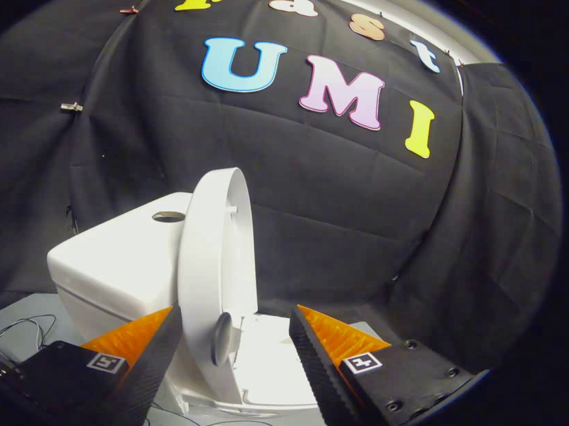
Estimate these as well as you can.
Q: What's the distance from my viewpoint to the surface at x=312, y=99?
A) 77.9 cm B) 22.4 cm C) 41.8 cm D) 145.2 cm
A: A)
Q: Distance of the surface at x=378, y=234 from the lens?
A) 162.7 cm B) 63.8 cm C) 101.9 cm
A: C)
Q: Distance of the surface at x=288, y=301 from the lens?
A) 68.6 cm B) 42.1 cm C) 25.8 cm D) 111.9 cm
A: D)
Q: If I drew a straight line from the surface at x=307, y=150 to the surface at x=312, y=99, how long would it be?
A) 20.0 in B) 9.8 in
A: B)
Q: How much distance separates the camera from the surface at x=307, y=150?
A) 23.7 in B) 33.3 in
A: B)
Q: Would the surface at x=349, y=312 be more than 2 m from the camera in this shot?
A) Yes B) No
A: B)
